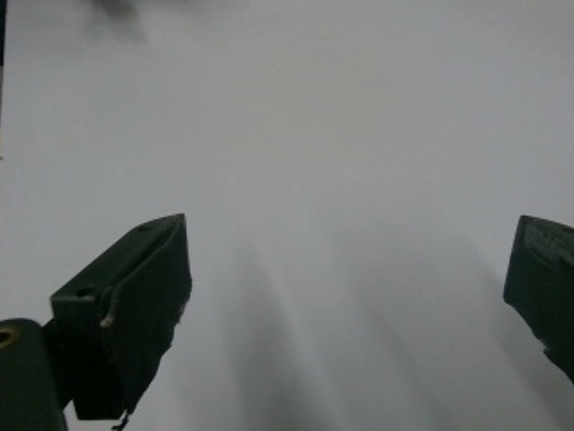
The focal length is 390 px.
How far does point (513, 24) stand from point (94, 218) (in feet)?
0.964

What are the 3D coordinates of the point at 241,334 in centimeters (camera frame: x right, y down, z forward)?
(-1.6, 4.3, 14.2)

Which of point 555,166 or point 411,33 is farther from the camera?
point 411,33

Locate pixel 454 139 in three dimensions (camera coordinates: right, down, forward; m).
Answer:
(0.086, -0.039, 0.196)

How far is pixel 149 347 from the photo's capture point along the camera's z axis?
0.248ft

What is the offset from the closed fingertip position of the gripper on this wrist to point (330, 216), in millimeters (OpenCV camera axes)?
(5, -6, 60)

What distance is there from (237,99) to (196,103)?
2.4 cm

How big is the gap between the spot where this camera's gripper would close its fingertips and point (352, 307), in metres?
0.044

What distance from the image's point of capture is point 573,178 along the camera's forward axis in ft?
0.567

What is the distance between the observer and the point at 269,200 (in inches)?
7.11

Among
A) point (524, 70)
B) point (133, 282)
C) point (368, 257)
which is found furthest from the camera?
point (524, 70)

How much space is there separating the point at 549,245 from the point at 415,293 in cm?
7.4

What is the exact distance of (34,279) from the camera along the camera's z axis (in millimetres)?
166

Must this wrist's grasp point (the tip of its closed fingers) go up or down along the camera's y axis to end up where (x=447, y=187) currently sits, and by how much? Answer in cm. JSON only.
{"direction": "up", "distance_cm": 1.9}

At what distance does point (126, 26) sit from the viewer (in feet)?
1.005

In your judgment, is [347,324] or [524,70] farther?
[524,70]

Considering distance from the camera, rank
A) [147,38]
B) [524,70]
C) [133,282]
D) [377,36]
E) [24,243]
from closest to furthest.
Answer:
1. [133,282]
2. [24,243]
3. [524,70]
4. [377,36]
5. [147,38]

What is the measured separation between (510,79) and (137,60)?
0.793 ft

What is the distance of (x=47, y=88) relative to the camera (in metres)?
0.259

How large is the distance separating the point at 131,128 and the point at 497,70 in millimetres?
220

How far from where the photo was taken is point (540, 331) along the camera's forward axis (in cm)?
7.9

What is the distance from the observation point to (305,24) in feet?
0.931

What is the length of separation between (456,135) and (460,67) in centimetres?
6.6

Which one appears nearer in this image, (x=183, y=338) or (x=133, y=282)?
(x=133, y=282)

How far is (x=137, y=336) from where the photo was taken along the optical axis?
7.2 centimetres

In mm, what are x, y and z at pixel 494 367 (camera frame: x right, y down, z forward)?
(69, 51, 126)

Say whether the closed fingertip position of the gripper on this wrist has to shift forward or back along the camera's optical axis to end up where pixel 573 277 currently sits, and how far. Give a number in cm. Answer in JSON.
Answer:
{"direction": "back", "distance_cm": 4.2}
